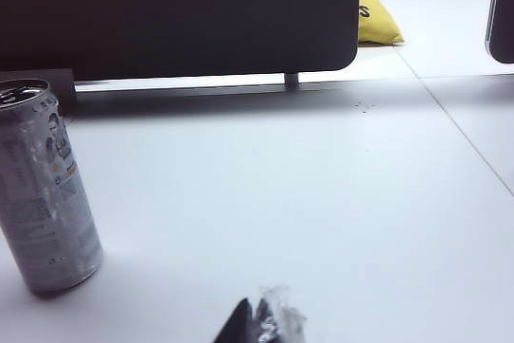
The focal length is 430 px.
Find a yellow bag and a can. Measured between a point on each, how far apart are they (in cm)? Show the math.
Yellow bag: pixel (379, 27), depth ≈ 81.2 cm
Can: pixel (38, 200), depth ≈ 28.0 cm
Offset in the image plane ≈ 40.4 cm
Depth offset = 81.2 - 28.0 = 53.2 cm
Total distance = √(offset in the image plane² + depth offset²) = √(40.4² + 53.2²) = 66.8 cm
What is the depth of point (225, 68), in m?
0.64
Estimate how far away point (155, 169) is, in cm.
47.5
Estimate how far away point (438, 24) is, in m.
1.00
